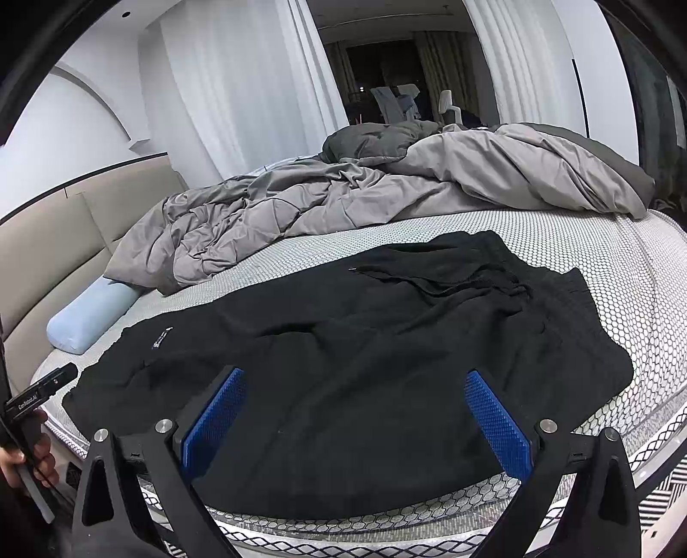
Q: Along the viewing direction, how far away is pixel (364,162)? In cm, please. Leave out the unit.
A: 77.4
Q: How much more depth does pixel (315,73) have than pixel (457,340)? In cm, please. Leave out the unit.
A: 116.5
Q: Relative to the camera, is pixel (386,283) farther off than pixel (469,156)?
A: No.
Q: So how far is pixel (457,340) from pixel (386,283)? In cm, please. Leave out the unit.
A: 16.1
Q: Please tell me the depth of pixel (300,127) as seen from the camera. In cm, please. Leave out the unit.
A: 165.4
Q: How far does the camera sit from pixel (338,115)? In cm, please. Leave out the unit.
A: 158.7
